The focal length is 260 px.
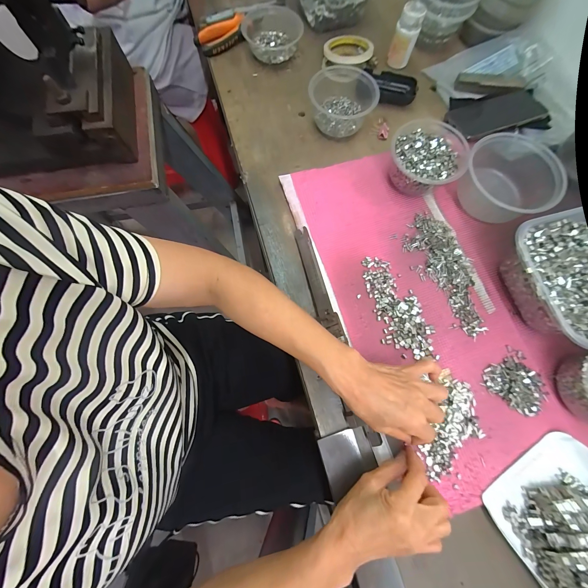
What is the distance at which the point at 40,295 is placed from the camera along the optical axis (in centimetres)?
17.6

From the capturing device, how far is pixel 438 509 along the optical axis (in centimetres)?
26.9

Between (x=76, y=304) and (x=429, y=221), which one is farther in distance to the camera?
(x=429, y=221)

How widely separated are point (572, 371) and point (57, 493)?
21.39 inches

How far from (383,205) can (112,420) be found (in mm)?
458

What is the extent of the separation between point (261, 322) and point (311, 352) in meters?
0.069

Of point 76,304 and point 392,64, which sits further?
point 392,64

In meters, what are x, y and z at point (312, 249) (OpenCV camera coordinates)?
(0.029, -0.069, 0.398)

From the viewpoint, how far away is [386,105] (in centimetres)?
48.2

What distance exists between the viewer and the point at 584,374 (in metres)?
0.315

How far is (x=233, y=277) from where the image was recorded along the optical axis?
320 mm

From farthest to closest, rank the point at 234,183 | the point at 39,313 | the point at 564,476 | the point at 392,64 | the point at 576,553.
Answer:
the point at 234,183 → the point at 392,64 → the point at 564,476 → the point at 576,553 → the point at 39,313

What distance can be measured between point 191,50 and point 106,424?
94.9 cm

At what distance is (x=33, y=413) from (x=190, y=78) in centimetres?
93.7

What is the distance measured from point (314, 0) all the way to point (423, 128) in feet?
1.234

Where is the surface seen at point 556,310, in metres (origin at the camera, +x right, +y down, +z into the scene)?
(0.326, 0.021, 0.320)

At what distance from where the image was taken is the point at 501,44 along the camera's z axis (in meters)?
0.499

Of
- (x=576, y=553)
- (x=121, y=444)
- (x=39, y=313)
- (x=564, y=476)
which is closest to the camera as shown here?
(x=39, y=313)

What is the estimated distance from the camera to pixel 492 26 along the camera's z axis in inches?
19.77

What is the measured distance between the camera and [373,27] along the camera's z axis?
1.910 ft

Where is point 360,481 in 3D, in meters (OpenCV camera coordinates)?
(0.077, 0.214, 0.296)

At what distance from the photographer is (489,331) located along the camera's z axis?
374 mm

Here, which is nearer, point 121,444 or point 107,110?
point 121,444
